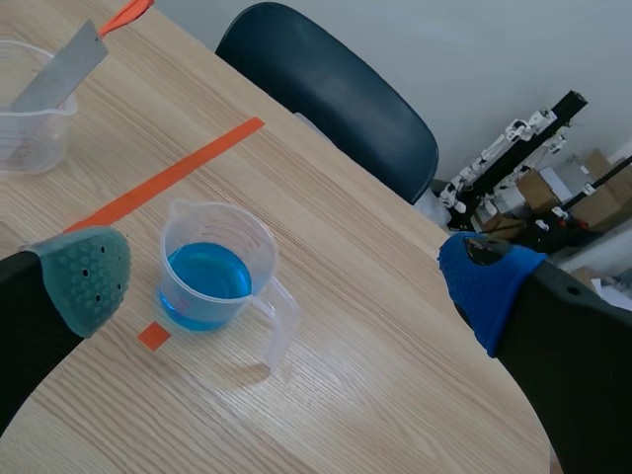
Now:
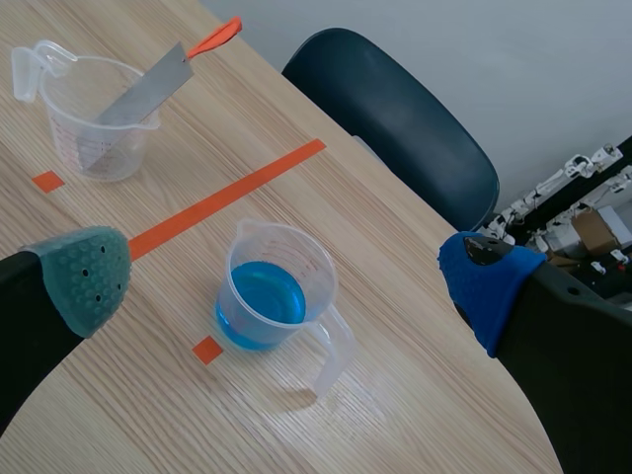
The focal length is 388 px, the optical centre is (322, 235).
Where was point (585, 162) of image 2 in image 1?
[523, 126]
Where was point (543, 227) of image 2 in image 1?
[491, 192]
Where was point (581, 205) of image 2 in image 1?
[523, 168]
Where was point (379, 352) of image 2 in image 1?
[330, 320]
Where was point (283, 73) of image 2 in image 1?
[217, 52]
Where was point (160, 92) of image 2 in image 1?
[74, 74]
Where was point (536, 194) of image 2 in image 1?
[482, 160]
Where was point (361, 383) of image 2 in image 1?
[315, 352]
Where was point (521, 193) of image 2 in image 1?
[468, 160]
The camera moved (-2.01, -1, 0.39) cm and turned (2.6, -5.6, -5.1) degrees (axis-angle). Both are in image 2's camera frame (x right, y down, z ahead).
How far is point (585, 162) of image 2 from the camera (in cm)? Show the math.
Match in image 1: (523, 126)
Lens distortion: small
Without the rotation = (523, 126) rotated by (-2.6, 5.6, 5.1) degrees = (580, 160)
Parallax in x = 580 - 585 = -5 px, too small to triangulate
Depth ≈ 146.8 cm
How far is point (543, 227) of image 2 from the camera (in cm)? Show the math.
Match in image 1: (491, 192)
Lens distortion: small
Without the rotation = (491, 192) rotated by (-2.6, 5.6, 5.1) degrees = (540, 226)
Parallax in x = 540 - 543 = -3 px, too small to triangulate
Depth ≈ 179.0 cm
